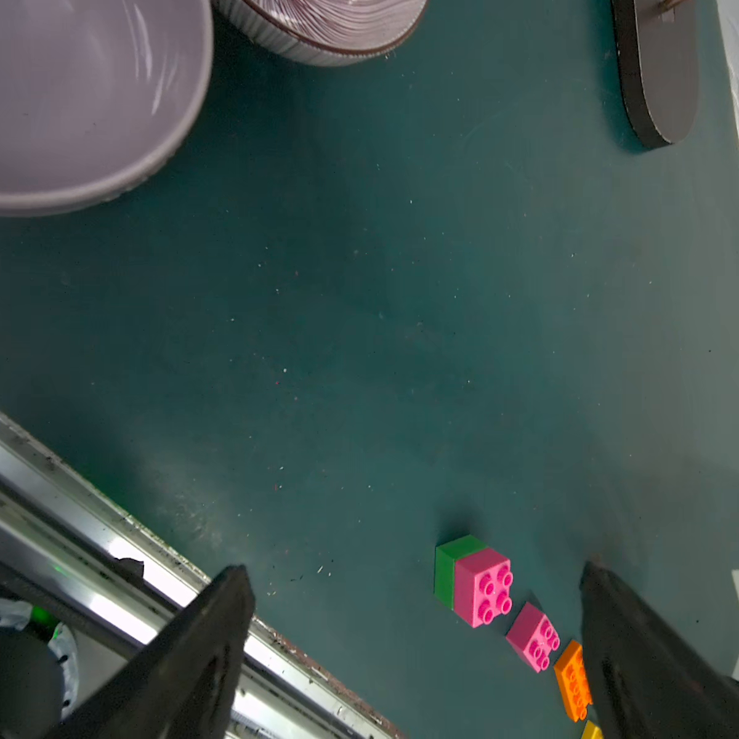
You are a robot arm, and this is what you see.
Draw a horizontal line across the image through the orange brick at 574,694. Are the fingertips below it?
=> No
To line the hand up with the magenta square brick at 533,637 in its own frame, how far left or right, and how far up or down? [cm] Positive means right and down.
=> (+9, +24)
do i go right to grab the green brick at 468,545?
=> Yes
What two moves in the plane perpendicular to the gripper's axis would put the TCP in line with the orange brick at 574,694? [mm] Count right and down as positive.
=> (+142, +339)
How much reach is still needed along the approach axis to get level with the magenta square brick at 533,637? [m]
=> 0.13
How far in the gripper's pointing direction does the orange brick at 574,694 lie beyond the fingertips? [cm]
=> 14
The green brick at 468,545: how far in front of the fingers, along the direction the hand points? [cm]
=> 13
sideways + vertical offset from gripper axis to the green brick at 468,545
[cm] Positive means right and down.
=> (+3, +15)
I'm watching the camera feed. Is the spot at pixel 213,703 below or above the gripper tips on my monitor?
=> Below
